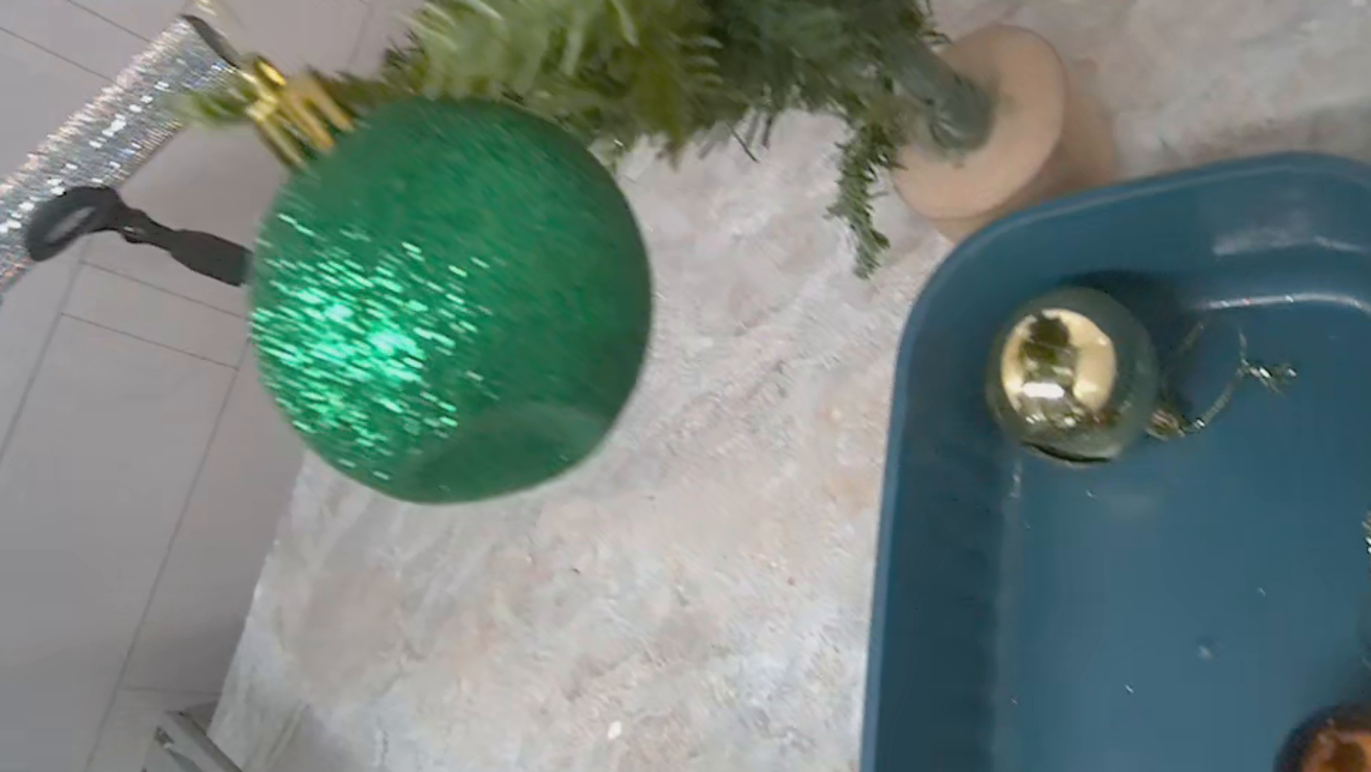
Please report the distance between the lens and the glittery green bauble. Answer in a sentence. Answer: Relative to the camera, the glittery green bauble sits at a depth of 5 inches.
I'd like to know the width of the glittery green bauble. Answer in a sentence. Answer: The glittery green bauble has a width of 2 inches.
